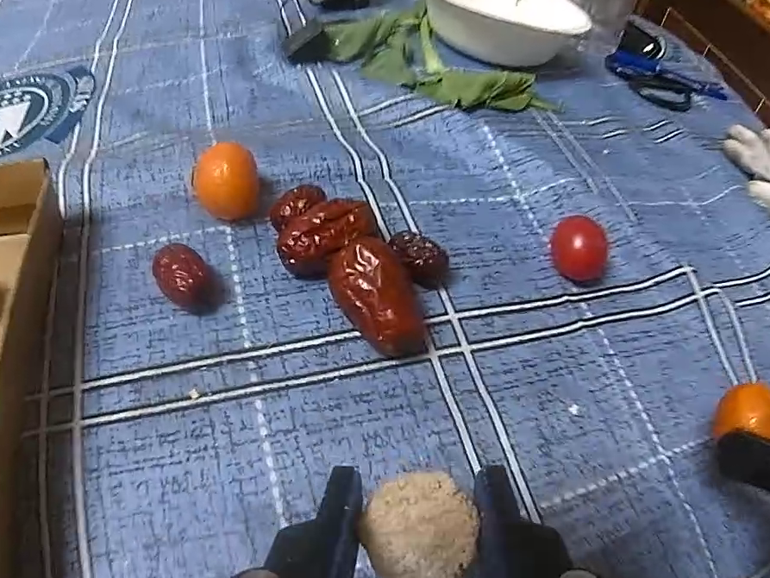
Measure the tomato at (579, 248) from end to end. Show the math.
True size ≈ 3.3 cm
Edges: (579, 215), (579, 285)
Size in the image = 285 - 215 = 70 px
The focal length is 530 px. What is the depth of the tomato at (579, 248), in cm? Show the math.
Distance from the camera = focal length · true size / size in the image = 530 · 3.3 / 70 = 25.0 cm
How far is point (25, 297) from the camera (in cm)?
15.4
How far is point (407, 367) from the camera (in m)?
0.202
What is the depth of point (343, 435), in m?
0.181
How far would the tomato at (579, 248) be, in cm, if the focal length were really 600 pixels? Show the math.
Distance from the camera = focal length · true size / size in the image = 600 · 3.3 / 70 = 28.3 cm
